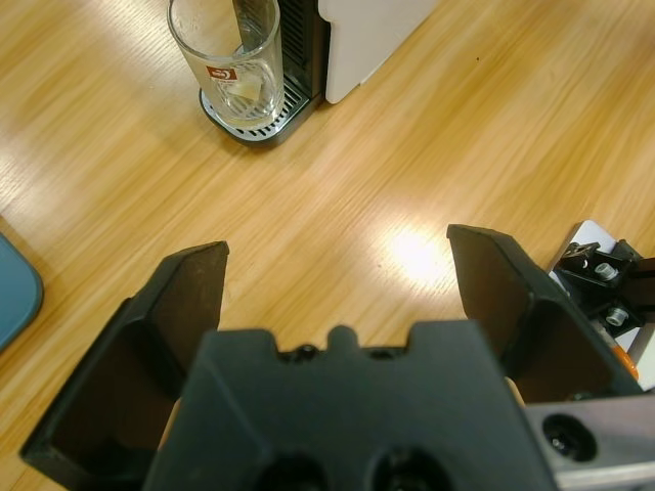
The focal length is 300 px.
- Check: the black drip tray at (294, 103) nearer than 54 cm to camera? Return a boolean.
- true
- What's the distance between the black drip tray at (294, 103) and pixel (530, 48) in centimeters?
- Looks like 29.4 cm.
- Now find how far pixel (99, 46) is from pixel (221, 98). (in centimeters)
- I'd say 18.2 cm.
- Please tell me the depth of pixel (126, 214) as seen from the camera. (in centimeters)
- I'd say 27.5 cm.
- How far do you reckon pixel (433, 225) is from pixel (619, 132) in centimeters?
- Around 26.2 cm.
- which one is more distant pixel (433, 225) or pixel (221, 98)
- I think pixel (433, 225).
